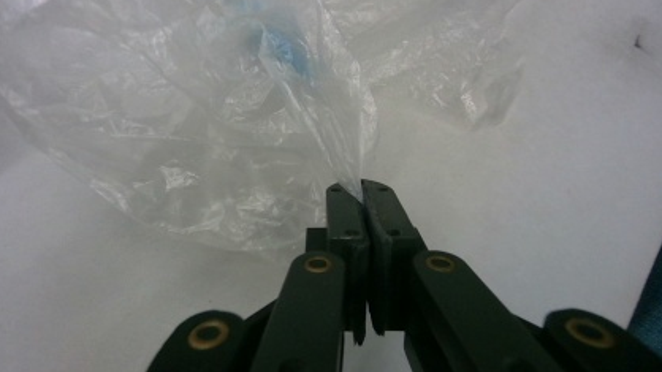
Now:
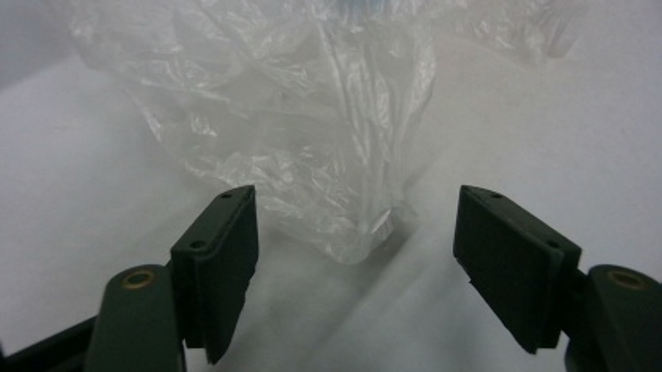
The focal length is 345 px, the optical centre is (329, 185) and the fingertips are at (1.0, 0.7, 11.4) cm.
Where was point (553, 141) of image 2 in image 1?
[498, 211]
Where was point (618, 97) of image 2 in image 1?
[561, 153]
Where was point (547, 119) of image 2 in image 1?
[490, 185]
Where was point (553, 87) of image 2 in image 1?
[493, 148]
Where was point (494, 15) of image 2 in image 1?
[430, 70]
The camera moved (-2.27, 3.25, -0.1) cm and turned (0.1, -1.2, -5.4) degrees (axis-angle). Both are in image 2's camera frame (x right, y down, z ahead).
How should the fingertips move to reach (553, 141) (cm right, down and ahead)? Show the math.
Same point in image 1: (498, 211)
Lens distortion: small
Without the rotation = (498, 211) rotated by (-0.1, 1.2, 5.4) degrees = (504, 228)
Disparity in y = 228 - 141 = 87 px
Pixels from centre = 228 - 185 = 43 px
Depth = (focal length · move down - pixels from centre · move ahead) / disparity = (345 · 3.25 - 43 · (-0.1)) / 87 = (1121.25 - (-4.3)) / 87 = 1125.55 / 87 = 12.9 cm
Right of the camera = (x - centre x) · depth / focal length = (553 - 329) · 12.9 / 345 = 8.4 cm
Down from the camera = (y - centre y) · depth / focal length = (141 - 185) · 12.9 / 345 = -1.6 cm
From the fingertips = (right, down, depth) - fingertips = (8.4, -1.6, 12.9) - (1.0, 0.7, 11.4) = (7.4, -2.3, 1.5) cm
Between the fingers? no
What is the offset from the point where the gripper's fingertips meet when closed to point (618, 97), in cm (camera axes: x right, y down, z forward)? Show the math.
Same point in image 1: (561, 153)
Lens distortion: small
Without the rotation = (561, 153) rotated by (-0.1, 1.2, 5.4) degrees = (574, 176)
Disparity in y = 176 - 97 = 79 px
Pixels from centre = 176 - 185 = -9 px
Depth = (focal length · move down - pixels from centre · move ahead) / disparity = (345 · 3.25 - (-9) · (-0.1)) / 79 = (1121.25 - 0.9) / 79 = 1120.35 / 79 = 14.2 cm
Right of the camera = (x - centre x) · depth / focal length = (618 - 329) · 14.2 / 345 = 11.9 cm
Down from the camera = (y - centre y) · depth / focal length = (97 - 185) · 14.2 / 345 = -3.6 cm
From the fingertips = (right, down, depth) - fingertips = (11.9, -3.6, 14.2) - (1.0, 0.7, 11.4) = (10.9, -4.3, 2.8) cm
Between the fingers? no
